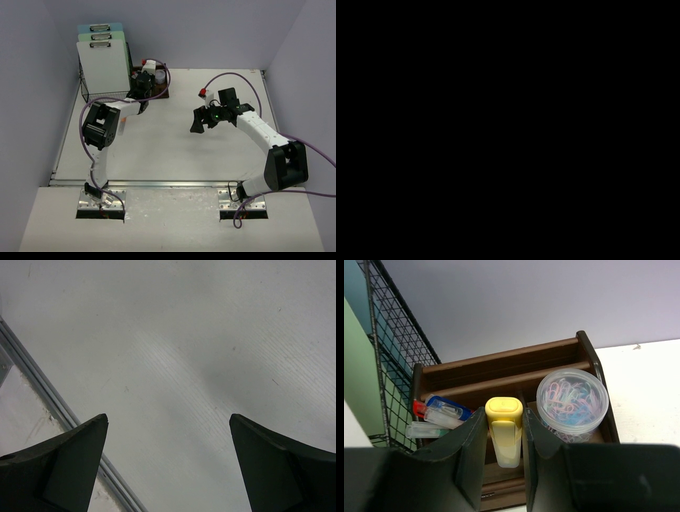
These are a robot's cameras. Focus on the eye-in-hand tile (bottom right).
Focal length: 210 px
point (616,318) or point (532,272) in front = point (532,272)
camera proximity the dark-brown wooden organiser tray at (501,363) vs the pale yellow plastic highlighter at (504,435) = pale yellow plastic highlighter
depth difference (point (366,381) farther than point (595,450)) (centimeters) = 12.7
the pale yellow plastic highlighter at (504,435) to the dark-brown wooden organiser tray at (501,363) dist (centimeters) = 9.8
